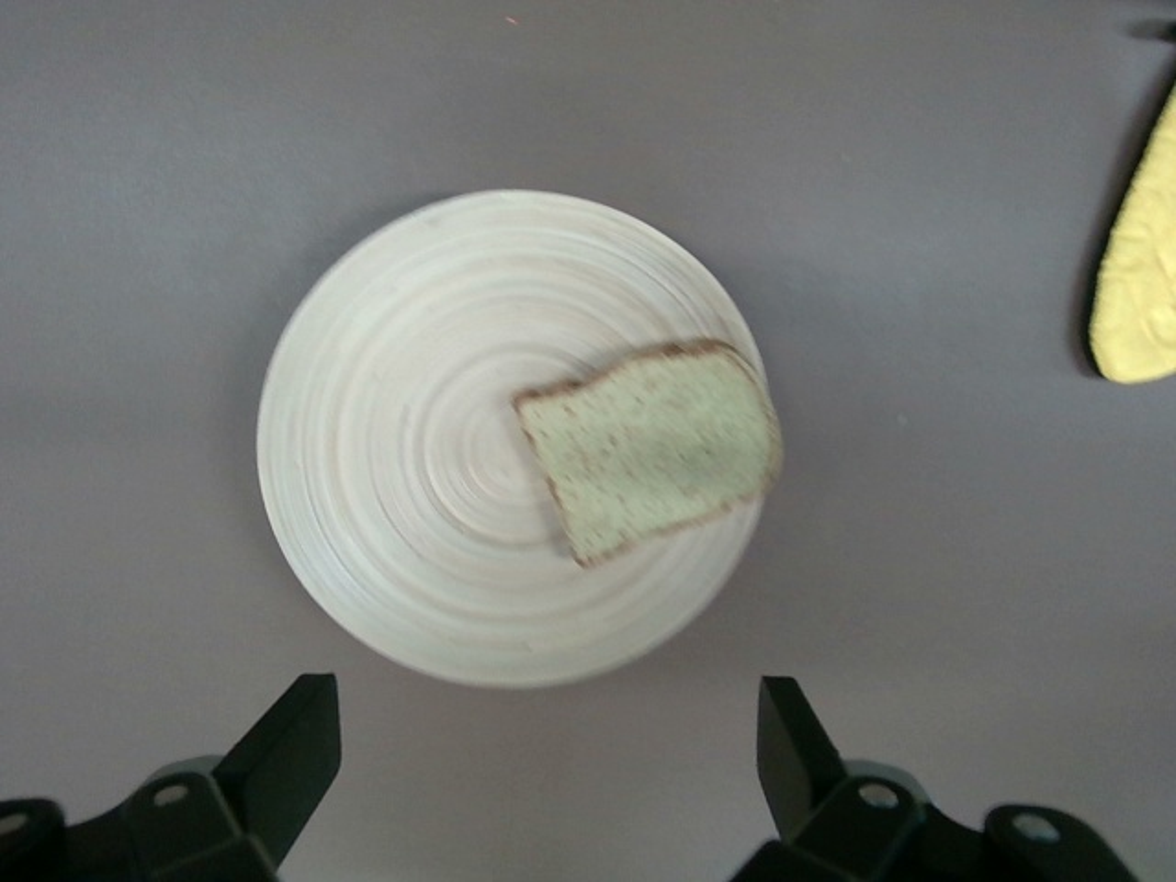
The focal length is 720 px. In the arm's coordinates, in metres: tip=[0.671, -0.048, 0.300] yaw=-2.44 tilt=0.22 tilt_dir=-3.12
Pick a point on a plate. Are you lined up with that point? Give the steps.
Plate: at (397, 441)
Where the gripper would land: (495, 445)
Gap right in the picture ≈ -0.059 m
Gap up in the picture ≈ 0.006 m
Picture right, in the arm's axes = (cos(yaw), sin(yaw)) = (cos(-2.44), sin(-2.44)) = (-0.764, -0.645)
Picture up, in the arm's axes = (-sin(yaw), cos(yaw)) = (0.645, -0.764)
Move = gap right · picture right + gap up · picture up = -0.059 · (-0.764, -0.645) + 0.006 · (0.645, -0.764) = (0.049, 0.033) m
New position = tip + move = (0.671, -0.048) + (0.049, 0.033) = (0.720, -0.015) m
Distance to move = √(0.049² + 0.033²) = 0.059 m
Lined up (within 0.02 m)? 0.059 ≥ 0.02, so no
